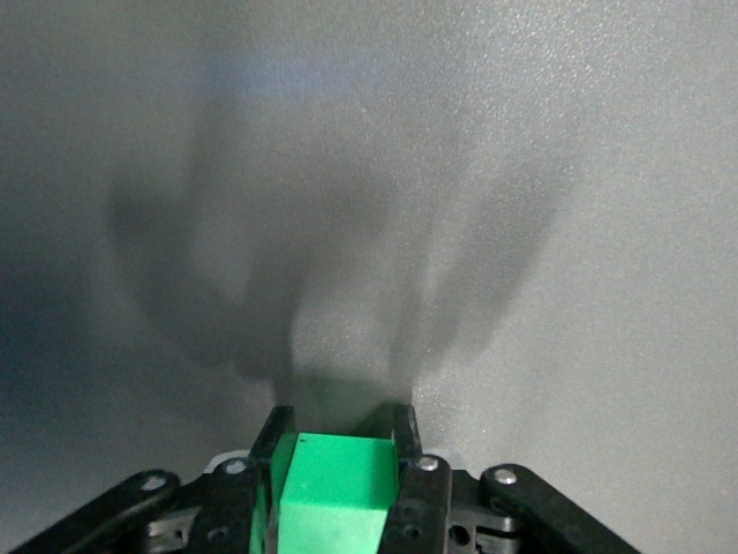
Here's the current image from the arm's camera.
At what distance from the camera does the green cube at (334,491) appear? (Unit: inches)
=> 5.2 inches
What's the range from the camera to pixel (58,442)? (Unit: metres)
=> 0.170 metres
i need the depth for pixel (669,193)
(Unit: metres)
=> 0.141 metres
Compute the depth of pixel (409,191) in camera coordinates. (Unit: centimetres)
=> 14.2 centimetres
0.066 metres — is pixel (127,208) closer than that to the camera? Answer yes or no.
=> no
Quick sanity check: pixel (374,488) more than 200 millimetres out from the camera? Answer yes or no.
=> no
